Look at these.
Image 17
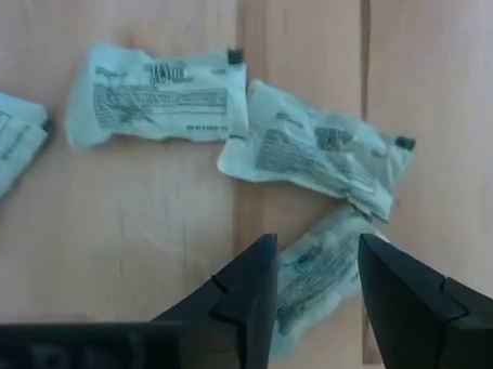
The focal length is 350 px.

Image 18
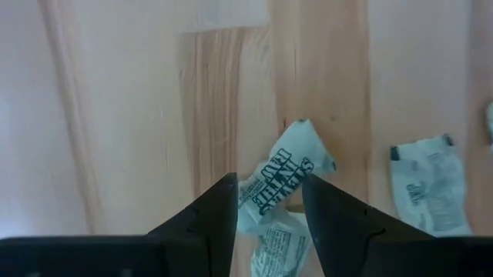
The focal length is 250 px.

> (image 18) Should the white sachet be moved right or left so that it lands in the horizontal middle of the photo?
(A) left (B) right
(A)
